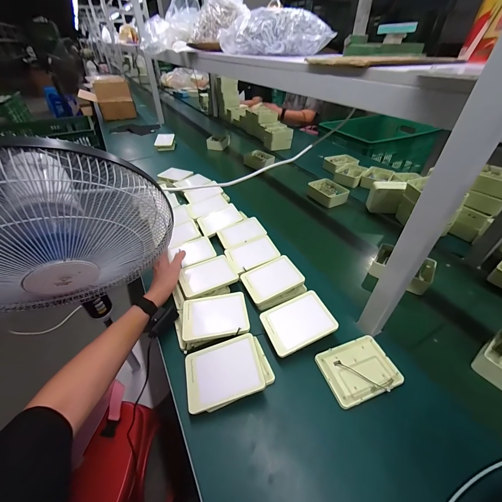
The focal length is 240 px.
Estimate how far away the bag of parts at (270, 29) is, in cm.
78.7
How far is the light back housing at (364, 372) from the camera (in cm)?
46.4
